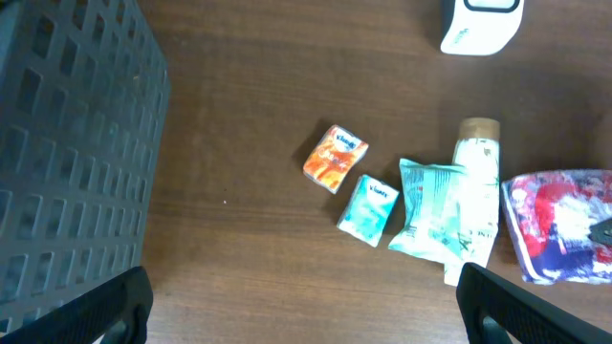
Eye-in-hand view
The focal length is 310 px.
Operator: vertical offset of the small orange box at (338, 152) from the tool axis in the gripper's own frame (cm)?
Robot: Down: 7.9 cm
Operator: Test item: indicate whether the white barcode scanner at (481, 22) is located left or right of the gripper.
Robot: Right
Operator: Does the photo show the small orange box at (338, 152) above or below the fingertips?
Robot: Above
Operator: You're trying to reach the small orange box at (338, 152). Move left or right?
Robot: Right
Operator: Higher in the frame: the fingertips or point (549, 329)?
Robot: The fingertips
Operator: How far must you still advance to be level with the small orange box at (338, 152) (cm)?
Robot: ~29.6 cm
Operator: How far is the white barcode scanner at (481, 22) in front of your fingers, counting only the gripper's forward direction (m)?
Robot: ~0.378 m
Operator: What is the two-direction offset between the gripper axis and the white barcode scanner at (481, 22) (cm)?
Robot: Right: 22.8 cm / up: 7.2 cm
